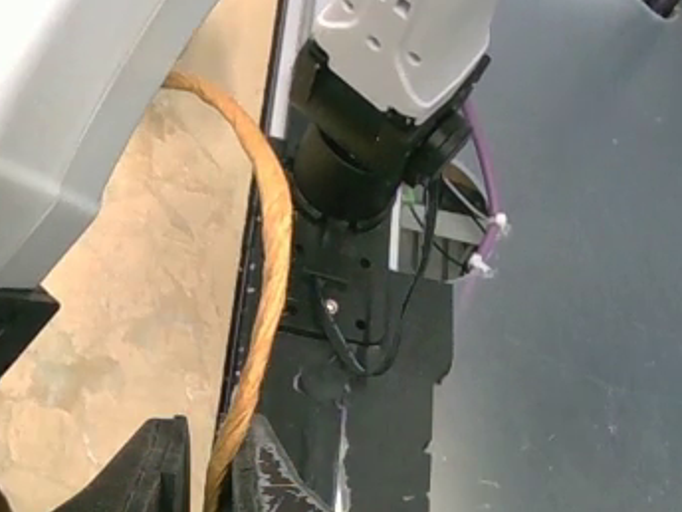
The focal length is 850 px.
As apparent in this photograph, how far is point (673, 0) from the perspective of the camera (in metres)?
0.71

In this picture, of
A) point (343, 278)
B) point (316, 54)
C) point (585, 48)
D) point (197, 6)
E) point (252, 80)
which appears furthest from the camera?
point (585, 48)

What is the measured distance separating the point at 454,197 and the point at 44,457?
295 mm

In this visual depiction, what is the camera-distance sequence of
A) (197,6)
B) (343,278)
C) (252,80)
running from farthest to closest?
(252,80) > (343,278) > (197,6)

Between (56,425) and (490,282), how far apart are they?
27.1 cm

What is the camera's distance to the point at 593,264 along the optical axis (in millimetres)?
568

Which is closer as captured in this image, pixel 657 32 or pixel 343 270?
pixel 343 270

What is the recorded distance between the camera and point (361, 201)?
0.48 metres

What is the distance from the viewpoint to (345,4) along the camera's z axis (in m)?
0.36

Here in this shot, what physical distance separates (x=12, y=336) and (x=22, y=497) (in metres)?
0.31

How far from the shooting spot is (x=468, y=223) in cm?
54.7

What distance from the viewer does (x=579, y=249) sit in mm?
570

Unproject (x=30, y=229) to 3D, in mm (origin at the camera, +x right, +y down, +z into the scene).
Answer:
(-40, -3, 106)

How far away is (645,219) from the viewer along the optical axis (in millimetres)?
602

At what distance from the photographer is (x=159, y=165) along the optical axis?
50.3cm

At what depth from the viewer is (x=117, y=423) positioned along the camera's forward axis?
1.389 feet

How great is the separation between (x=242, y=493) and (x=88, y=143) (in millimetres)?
48

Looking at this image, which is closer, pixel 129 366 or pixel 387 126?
pixel 387 126

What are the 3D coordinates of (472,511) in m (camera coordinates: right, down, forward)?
(0.069, 0.136, 0.458)

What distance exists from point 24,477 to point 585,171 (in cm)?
41.5

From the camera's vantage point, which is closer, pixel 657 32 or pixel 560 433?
pixel 560 433

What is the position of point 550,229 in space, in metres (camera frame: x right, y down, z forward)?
(0.133, -0.017, 0.569)

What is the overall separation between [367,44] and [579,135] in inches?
11.79
